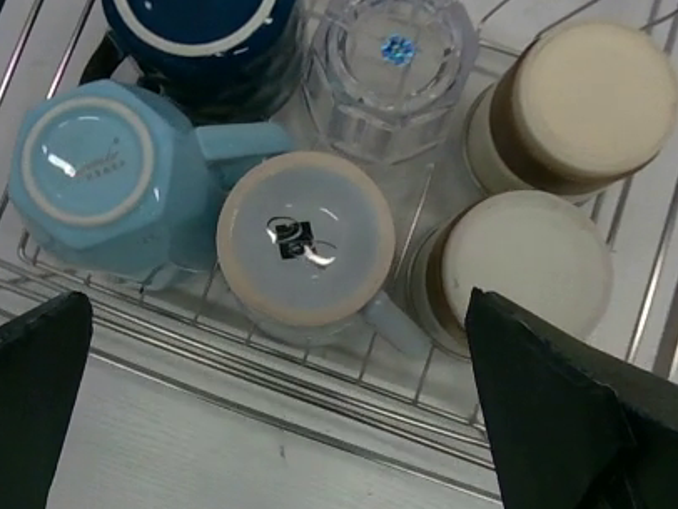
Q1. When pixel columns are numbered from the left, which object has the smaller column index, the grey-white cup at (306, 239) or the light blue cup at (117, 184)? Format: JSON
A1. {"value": "the light blue cup"}

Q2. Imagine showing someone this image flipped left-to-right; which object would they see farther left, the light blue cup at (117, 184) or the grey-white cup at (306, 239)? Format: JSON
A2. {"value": "the grey-white cup"}

